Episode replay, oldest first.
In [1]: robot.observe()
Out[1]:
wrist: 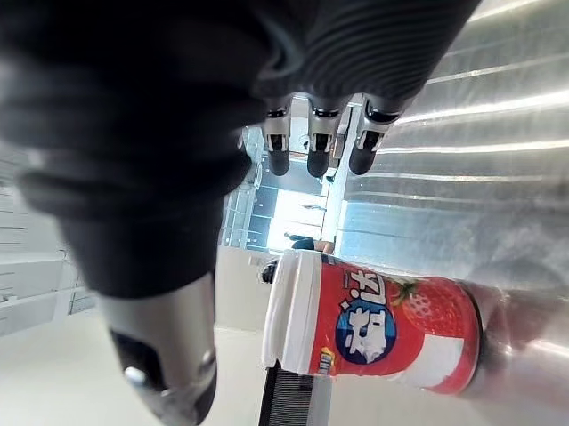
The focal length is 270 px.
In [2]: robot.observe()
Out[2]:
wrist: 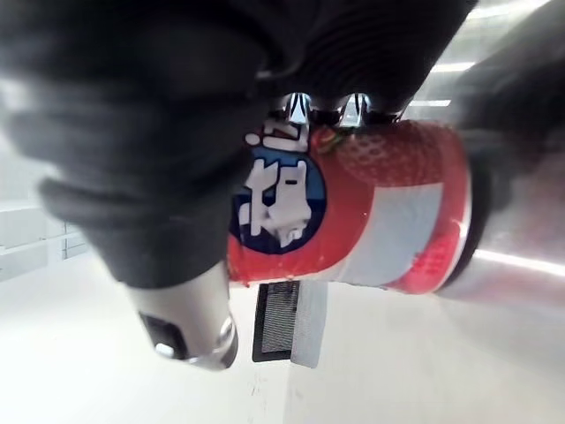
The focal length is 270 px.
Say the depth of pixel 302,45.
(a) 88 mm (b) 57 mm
b
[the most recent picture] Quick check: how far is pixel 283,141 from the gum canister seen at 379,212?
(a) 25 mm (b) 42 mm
b
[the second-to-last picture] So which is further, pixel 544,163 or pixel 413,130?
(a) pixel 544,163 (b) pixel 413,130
b
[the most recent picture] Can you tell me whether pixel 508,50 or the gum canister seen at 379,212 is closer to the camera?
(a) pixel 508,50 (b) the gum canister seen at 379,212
b
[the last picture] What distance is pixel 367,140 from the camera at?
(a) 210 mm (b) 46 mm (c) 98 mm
c
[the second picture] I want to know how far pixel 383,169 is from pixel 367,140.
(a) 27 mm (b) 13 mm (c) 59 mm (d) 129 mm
b
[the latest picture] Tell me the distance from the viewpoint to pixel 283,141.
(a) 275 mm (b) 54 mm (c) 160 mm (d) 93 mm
d
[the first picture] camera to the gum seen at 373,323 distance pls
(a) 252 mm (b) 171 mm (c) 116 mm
c
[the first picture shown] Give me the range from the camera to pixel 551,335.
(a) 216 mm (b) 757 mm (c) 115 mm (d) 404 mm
c
